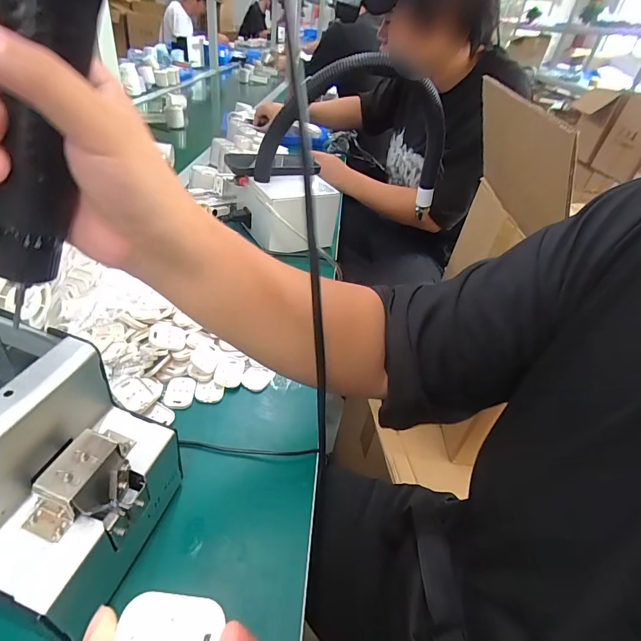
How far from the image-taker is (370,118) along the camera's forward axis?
1.019m

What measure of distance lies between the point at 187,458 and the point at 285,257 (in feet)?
1.207

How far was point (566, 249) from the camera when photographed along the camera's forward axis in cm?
24.2

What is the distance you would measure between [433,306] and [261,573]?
0.266 metres

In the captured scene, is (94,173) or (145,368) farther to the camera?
(145,368)

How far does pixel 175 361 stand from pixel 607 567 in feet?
1.263

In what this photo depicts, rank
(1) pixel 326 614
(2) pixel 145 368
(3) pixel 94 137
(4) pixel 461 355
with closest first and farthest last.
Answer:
1. (3) pixel 94 137
2. (4) pixel 461 355
3. (2) pixel 145 368
4. (1) pixel 326 614

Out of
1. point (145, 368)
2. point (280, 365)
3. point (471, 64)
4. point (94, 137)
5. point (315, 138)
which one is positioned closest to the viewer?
point (94, 137)

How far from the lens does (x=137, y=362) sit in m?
0.402

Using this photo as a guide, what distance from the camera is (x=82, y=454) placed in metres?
0.238

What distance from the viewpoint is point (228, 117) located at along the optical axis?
1.170 m

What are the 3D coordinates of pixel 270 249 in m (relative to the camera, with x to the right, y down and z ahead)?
(-0.087, -0.121, 0.657)

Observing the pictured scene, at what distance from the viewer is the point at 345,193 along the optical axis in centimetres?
89.6

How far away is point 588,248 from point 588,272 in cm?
1.6

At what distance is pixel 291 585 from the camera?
0.324 m

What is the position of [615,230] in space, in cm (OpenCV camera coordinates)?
(16.5, -5.0, 22.4)

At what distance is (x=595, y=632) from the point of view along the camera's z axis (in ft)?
0.596

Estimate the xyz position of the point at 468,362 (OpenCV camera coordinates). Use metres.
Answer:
(0.101, 0.029, 0.269)

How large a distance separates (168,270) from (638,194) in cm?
27.5

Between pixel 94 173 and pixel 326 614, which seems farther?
pixel 326 614

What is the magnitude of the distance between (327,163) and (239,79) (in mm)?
1417

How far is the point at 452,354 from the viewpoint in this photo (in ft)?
0.907

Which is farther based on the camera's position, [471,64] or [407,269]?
[407,269]
